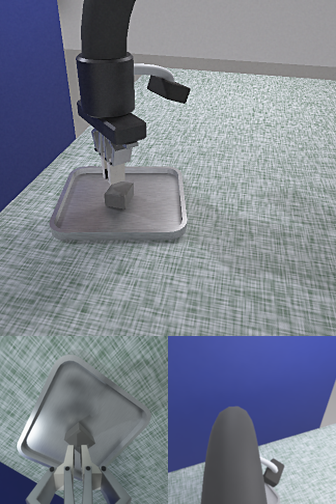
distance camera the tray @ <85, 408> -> 15.2 centimeters
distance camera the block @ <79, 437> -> 14.3 centimeters
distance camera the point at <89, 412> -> 15.5 centimeters
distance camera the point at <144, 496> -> 25.9 centimeters
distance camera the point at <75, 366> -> 12.8 centimeters
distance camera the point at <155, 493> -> 25.8 centimeters
